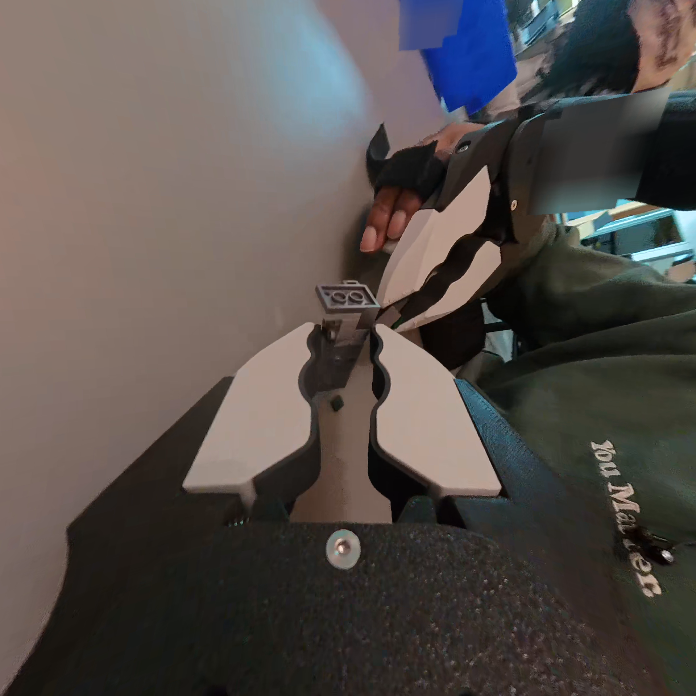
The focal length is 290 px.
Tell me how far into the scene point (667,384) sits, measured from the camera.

11 inches.

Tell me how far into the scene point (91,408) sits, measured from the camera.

4 inches.

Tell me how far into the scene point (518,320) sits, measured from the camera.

18 inches.

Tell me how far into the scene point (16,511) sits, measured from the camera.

3 inches.

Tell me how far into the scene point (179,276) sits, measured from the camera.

5 inches.

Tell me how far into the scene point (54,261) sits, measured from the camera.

4 inches.

